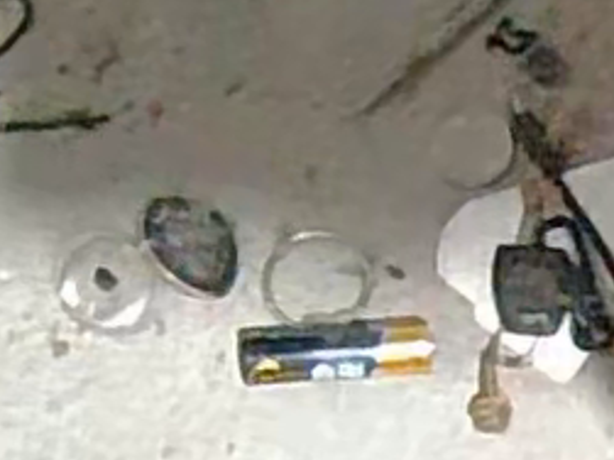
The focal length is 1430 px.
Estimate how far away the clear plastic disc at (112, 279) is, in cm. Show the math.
Opposite edges: (56, 285), (155, 285)
Actual size ≈ 2.6 cm
Size in the image = 155 - 56 = 99 px
Distance = focal length · actual size / size in the image = 1430 · 2.6 / 99 = 37.6 cm
